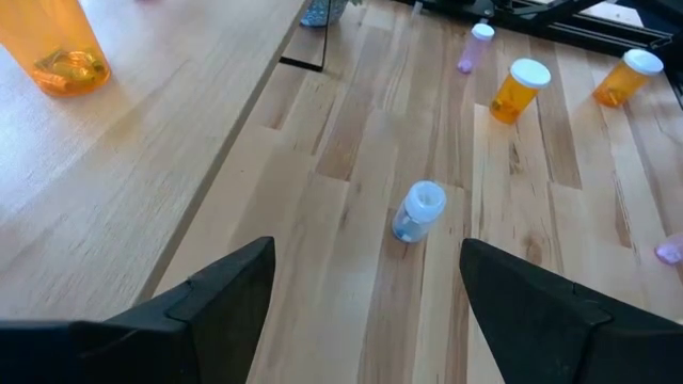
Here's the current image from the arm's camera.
Q1. If this image were rotated 180 degrees, which side of the pink bottle at (482, 33) would the gripper be on, left or right?
1) left
2) right
A1. 2

Q2. Does the left side of the frame lie nearer to the white cap at (529, 73) than the right side does?
1) yes
2) no
A2. 2

